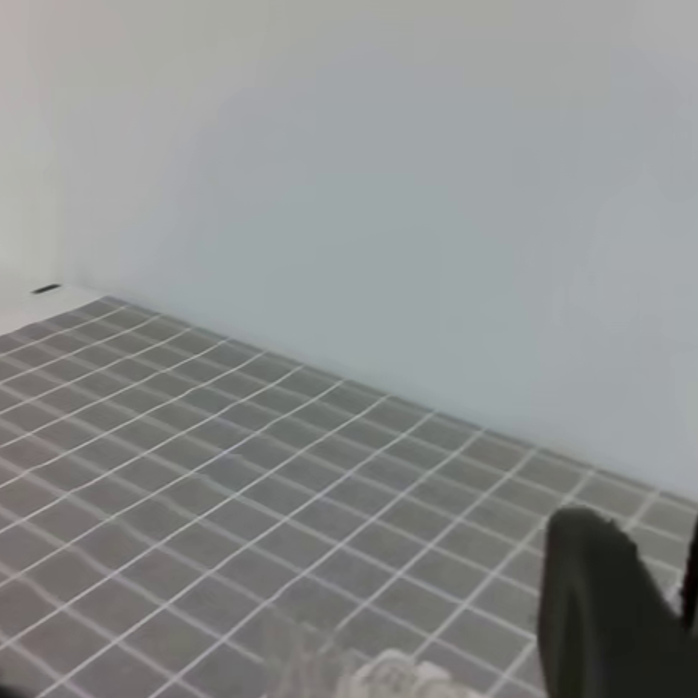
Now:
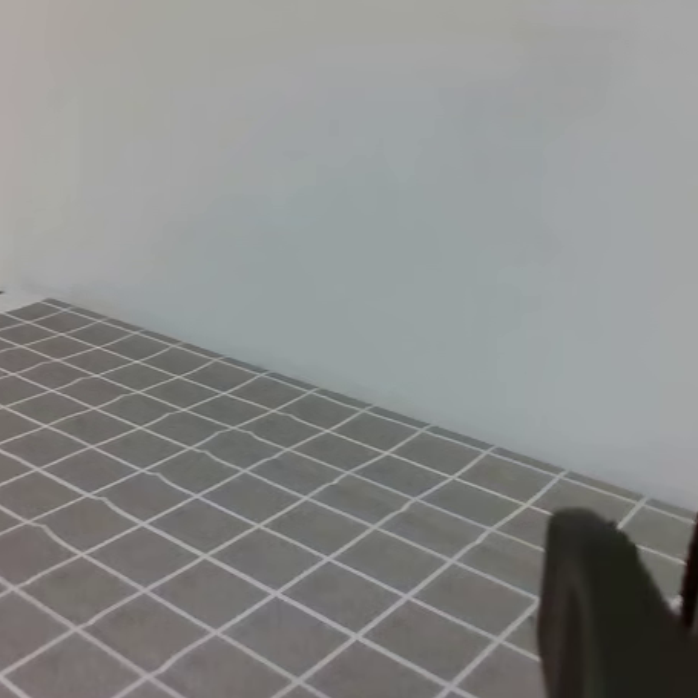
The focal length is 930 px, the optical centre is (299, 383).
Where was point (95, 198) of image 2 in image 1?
[150, 215]
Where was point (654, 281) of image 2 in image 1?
[605, 313]
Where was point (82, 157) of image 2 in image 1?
[139, 181]
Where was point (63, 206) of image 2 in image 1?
[120, 218]
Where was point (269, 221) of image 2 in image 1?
[305, 246]
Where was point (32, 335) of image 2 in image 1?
[102, 330]
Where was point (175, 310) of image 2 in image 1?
[220, 309]
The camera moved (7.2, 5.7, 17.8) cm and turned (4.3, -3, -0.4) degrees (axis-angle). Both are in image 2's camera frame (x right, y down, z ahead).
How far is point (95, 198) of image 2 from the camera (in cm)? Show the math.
Same point in image 1: (150, 215)
Lens distortion: small
Without the rotation = (150, 215) rotated by (-4.3, 3, 0.4) degrees = (202, 286)
Parallax in x = 202 − 95 = 107 px
Pixels from centre = 202 − 299 = -97 px
Depth = (focal length × move right − pixels from centre × move ahead) ÷ parallax = (930 × 7.2 − (-97) × 17.8) ÷ 107 = (6696 − (-1726.6)) ÷ 107 = 8422.6 ÷ 107 = 78.7 cm
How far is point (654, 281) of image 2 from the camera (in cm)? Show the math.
Same point in image 1: (605, 313)
Lens distortion: small
Without the rotation = (605, 313) rotated by (-4.3, 3, 0.4) degrees = (659, 385)
Parallax in y = 385 − 281 = 104 px
Pixels from centre = 385 − 383 = 2 px
Depth = (focal length × move down − pixels from centre × move ahead) ÷ parallax = (930 × 5.7 − 2 × 17.8) ÷ 104 = (5301 − 35.6) ÷ 104 = 5265.4 ÷ 104 = 50.6 cm
